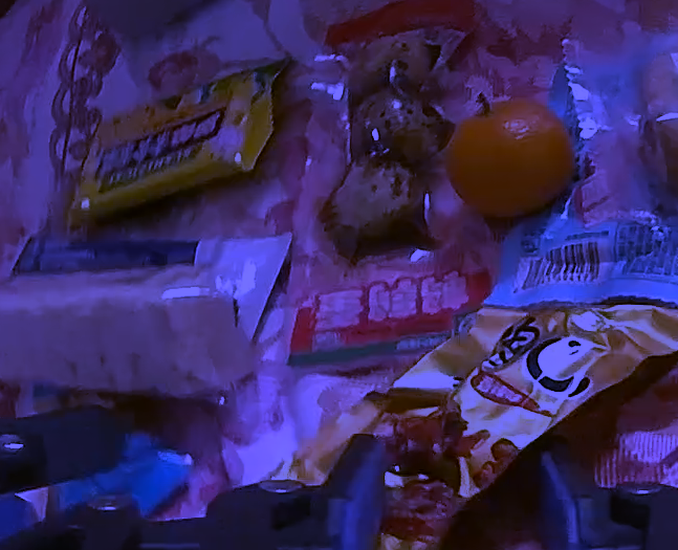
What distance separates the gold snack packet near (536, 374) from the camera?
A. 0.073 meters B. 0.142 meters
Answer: B. 0.142 meters
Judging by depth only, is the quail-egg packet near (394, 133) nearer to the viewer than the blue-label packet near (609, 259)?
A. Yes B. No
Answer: B. No
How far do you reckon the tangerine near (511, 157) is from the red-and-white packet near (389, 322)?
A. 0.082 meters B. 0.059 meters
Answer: B. 0.059 meters
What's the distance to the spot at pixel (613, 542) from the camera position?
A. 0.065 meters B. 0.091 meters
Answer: B. 0.091 meters
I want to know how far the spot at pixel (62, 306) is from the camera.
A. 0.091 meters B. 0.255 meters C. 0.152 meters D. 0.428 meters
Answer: B. 0.255 meters
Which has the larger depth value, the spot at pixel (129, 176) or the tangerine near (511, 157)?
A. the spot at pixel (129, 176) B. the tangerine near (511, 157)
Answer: A. the spot at pixel (129, 176)
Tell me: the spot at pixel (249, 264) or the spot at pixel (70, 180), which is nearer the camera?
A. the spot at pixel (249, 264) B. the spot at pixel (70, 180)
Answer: A. the spot at pixel (249, 264)
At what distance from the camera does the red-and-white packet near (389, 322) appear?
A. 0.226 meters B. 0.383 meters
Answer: A. 0.226 meters
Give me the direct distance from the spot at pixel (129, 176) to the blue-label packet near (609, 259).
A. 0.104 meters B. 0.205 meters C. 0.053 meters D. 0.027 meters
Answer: B. 0.205 meters
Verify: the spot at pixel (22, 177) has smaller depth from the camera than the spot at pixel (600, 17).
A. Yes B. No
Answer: B. No
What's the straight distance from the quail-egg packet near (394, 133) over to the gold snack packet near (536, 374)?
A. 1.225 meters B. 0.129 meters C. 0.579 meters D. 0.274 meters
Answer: B. 0.129 meters
